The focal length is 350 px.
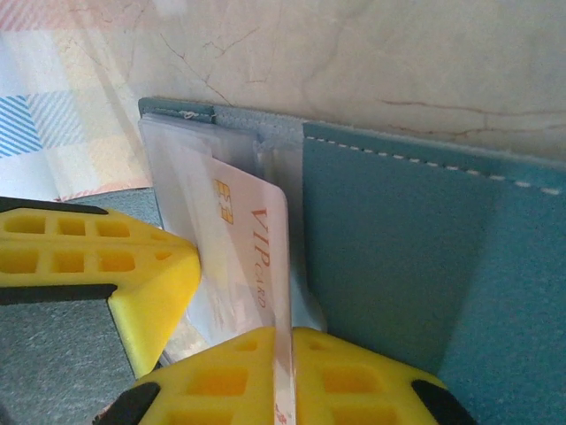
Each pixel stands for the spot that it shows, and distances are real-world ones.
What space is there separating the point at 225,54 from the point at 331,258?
6.2 cm

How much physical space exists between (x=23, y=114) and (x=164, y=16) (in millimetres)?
534

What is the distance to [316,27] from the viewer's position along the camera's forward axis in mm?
68

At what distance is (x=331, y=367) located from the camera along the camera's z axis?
0.070 meters

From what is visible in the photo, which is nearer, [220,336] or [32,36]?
[220,336]

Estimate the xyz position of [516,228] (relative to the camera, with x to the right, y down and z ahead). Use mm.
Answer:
(33, 2, 48)

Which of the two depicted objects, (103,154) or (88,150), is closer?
(103,154)

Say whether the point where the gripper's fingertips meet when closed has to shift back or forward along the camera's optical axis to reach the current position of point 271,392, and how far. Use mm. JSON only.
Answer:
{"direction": "back", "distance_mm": 32}

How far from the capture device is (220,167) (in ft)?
0.302

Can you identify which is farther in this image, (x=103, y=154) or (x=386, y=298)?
(x=103, y=154)

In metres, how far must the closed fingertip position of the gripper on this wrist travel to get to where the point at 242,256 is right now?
0.026

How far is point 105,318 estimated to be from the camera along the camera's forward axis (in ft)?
0.292

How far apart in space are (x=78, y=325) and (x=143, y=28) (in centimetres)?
10.4

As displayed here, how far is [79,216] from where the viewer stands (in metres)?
0.116

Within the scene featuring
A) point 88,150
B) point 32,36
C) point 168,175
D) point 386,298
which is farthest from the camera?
point 32,36

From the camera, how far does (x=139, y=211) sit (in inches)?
6.59

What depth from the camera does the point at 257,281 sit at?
9.2 cm

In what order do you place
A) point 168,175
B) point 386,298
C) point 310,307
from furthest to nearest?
point 168,175 > point 310,307 > point 386,298

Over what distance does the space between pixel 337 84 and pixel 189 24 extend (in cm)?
5.9

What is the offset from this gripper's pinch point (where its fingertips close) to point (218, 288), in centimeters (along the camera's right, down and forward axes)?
(-2.2, -0.9, 2.7)

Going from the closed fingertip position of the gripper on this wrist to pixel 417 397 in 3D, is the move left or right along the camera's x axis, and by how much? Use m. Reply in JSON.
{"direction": "right", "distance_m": 0.022}

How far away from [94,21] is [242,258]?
0.149 metres

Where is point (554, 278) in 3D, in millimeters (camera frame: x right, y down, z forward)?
(37, 9, 46)

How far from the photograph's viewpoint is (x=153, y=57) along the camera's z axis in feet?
0.423

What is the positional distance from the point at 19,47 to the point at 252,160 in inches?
16.91

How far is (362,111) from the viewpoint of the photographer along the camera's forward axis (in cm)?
6.7

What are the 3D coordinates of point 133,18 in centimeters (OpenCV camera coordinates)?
(-5.5, -7.4, 13.1)
